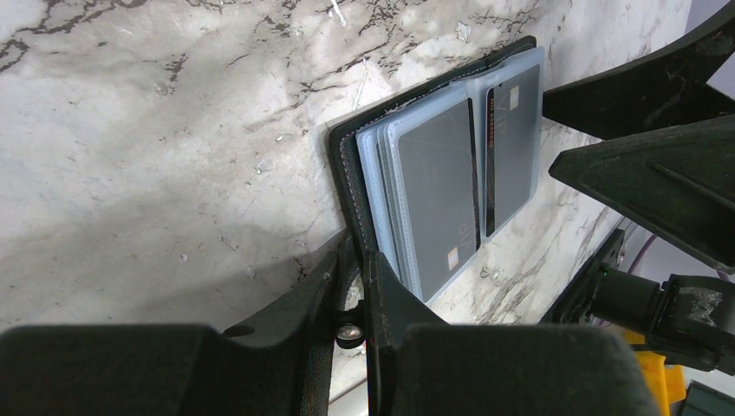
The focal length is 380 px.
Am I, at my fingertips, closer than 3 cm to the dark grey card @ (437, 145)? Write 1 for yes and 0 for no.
0
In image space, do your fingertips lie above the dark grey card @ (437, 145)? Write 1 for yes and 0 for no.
0
